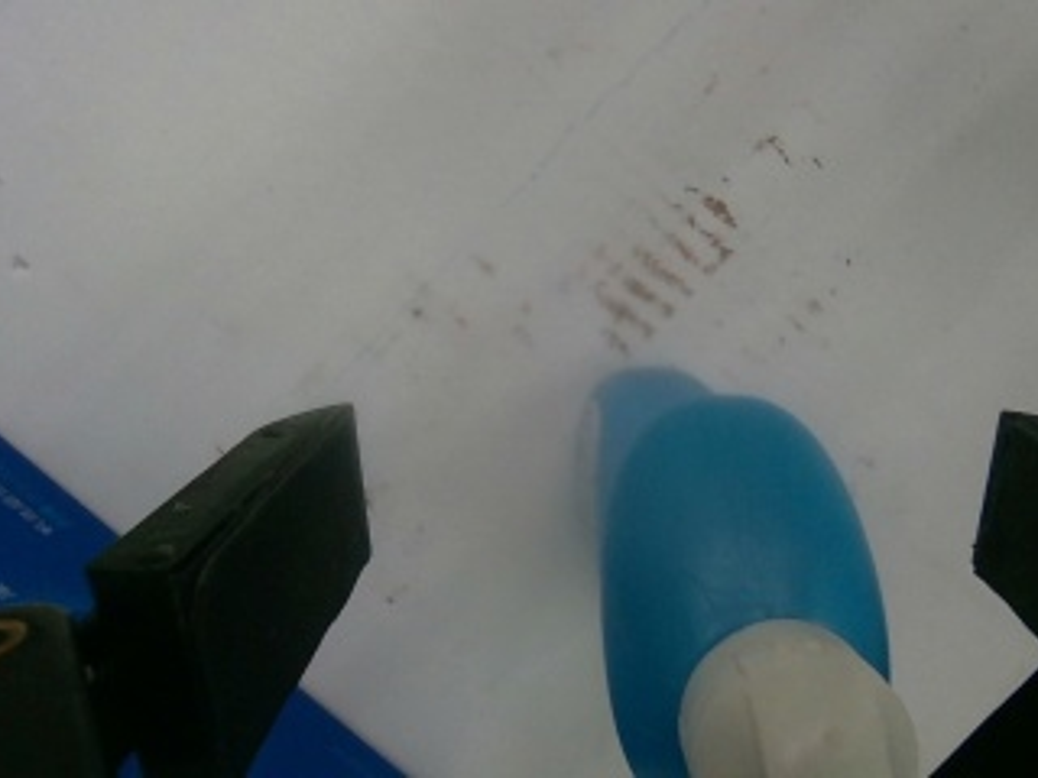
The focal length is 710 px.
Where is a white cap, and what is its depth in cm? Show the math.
Position in the image: (796, 711)
Opposite edges: (682, 698), (896, 698)
Apparent size = 896 - 682 = 214 px
Physical size: about 3.0 cm
Depth = focal length * physical size / apparent size = 710 * 3.0 / 214 = 10.0 cm
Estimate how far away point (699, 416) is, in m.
0.14
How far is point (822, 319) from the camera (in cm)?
28.6
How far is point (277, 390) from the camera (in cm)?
27.4
